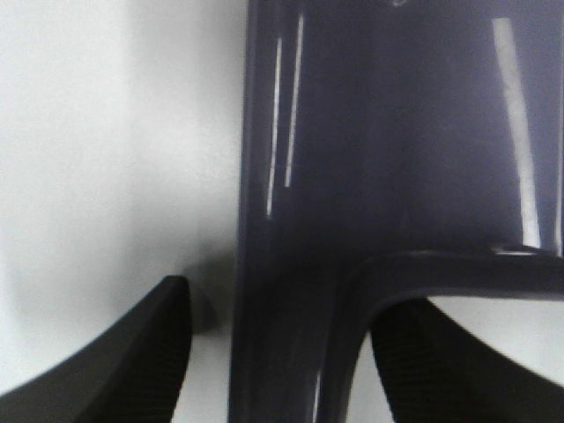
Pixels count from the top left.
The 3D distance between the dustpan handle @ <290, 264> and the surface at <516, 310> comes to 0.074 meters.
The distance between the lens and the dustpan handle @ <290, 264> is 0.129 meters.
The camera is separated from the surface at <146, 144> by 0.124 meters.
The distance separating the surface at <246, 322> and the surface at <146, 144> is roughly 0.061 meters.
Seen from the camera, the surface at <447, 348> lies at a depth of 0.082 meters.
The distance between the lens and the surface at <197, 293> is 0.137 meters.
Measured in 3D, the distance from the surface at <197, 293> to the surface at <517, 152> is 0.102 meters.
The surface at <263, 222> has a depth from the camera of 0.127 meters.
